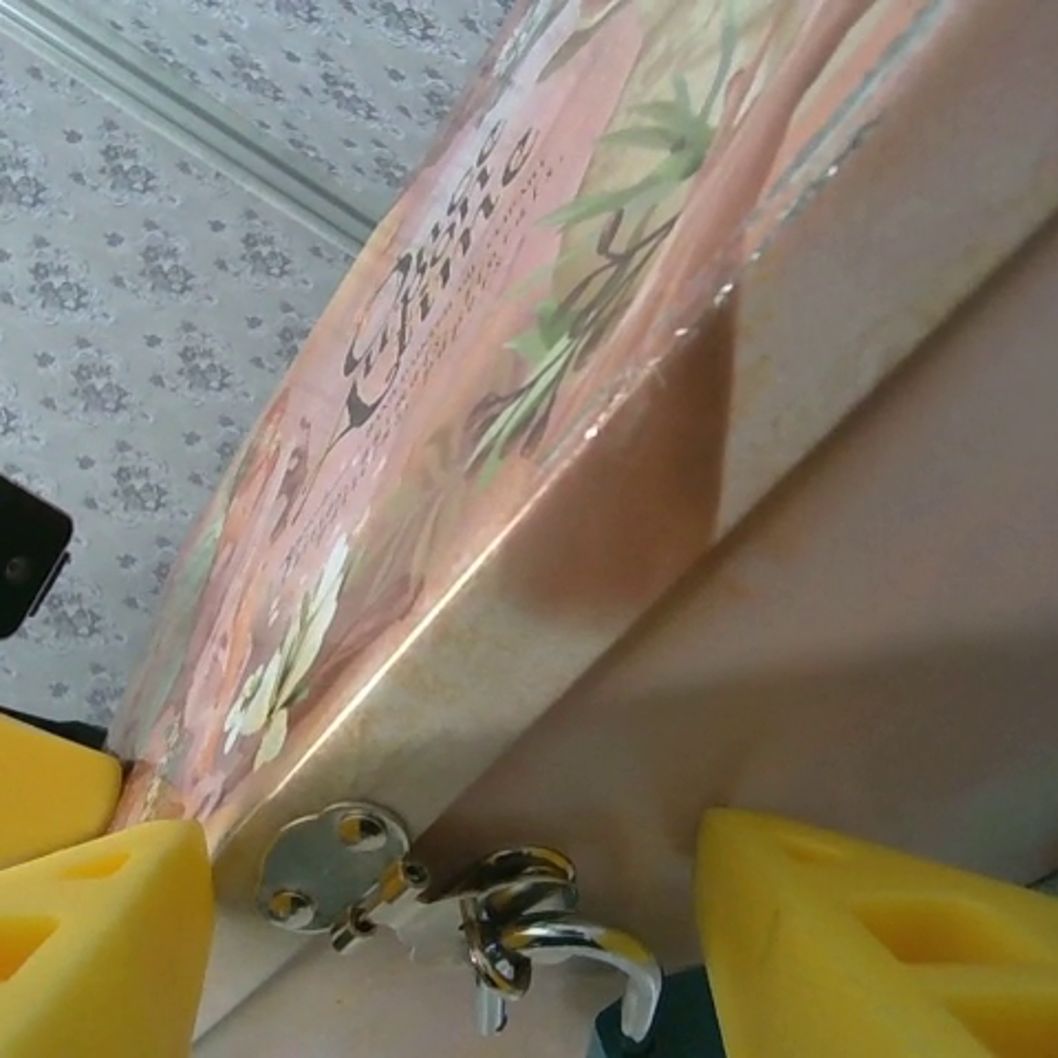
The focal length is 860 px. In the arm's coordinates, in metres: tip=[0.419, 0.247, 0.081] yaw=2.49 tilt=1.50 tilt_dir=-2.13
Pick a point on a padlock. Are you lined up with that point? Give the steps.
Padlock: at (556, 935)
Where the gripper would land, going straight down: (453, 855)
Error right in the picture: about 0.002 m
Error up in the picture: about -0.006 m
Picture right, in the arm's axes = (cos(yaw), sin(yaw)) = (cos(2.49), sin(2.49)) = (-0.795, 0.606)
Picture up, in the arm's axes = (-sin(yaw), cos(yaw)) = (-0.606, -0.795)
Move = error right * picture right + error up * picture up = 0.002 * (-0.795, 0.606) + (-0.006) * (-0.606, -0.795) = (0.002, 0.006) m
Target = tip + move = (0.419, 0.247) + (0.002, 0.006) = (0.421, 0.253) m
Distance to move = sqrt(0.002^2 + 0.006^2) = 0.006 m
Lined up (within 0.02 m)? 0.006 < 0.02, so yes
